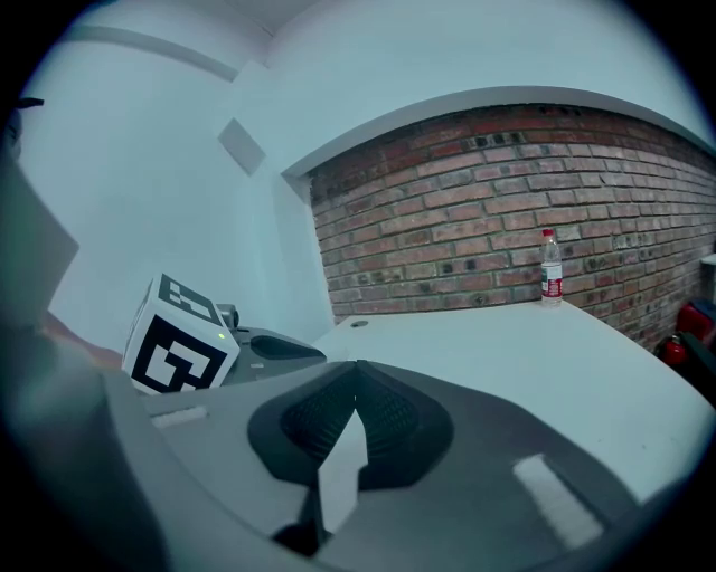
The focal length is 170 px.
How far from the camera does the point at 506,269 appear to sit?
17.46 inches

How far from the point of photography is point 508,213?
1.350 ft

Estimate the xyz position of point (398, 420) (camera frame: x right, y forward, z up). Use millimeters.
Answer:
(20, 66, -65)

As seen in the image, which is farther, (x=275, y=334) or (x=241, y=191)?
(x=241, y=191)

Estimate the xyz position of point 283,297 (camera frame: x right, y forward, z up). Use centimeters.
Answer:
(-28.8, 63.4, -5.6)

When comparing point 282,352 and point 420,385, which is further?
point 282,352

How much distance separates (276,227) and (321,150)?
341mm

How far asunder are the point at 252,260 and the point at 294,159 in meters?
0.449

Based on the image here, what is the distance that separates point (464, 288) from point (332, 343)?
0.472 meters

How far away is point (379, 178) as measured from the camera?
585 mm

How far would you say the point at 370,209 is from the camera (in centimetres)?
62.5

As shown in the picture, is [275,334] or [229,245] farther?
[229,245]

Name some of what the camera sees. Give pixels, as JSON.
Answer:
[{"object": "red cap", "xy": [548, 234]}]

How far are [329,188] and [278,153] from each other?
0.881 feet

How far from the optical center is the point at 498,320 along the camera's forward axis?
0.385 meters

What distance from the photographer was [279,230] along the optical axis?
60.7cm

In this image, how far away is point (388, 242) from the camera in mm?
616

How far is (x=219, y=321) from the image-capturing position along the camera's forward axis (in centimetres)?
10.8
